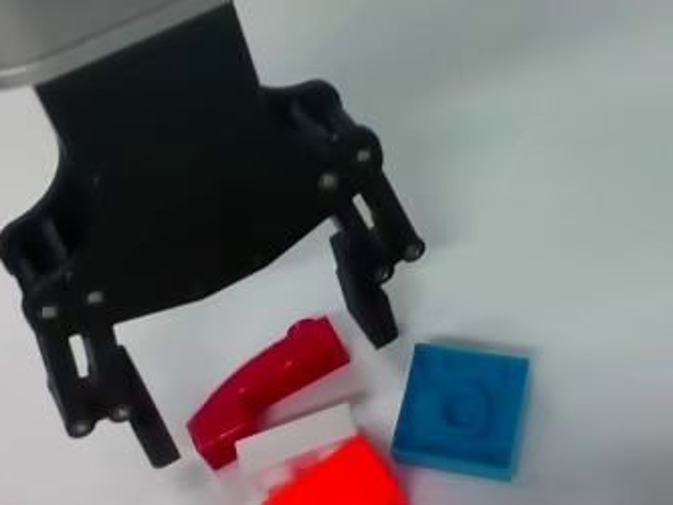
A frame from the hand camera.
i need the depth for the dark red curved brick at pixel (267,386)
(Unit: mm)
Depth: 336 mm.
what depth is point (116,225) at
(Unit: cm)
About 24.3 cm.
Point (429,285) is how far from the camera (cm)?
35.1 cm from the camera.
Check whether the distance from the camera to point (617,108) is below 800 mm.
yes
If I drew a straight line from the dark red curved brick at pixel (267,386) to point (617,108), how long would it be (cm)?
Roughly 13.4 cm.
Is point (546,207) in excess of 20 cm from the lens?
yes
